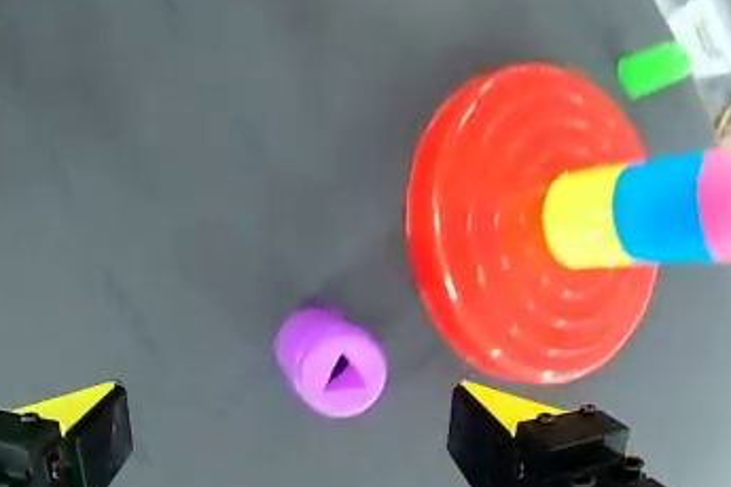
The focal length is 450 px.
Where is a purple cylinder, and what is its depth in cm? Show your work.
Location: (333, 363)
Edge pixels: (297, 394), (362, 330)
Size in pixels = √((362 - 297)² + (394 - 330)²) = 91 px
Physical size ≈ 3.1 cm
Depth = focal length × physical size / size in pixels = 450 × 3.1 / 91 = 15.3 cm
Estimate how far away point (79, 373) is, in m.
0.178
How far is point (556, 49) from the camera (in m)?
0.233
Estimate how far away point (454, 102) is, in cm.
20.2
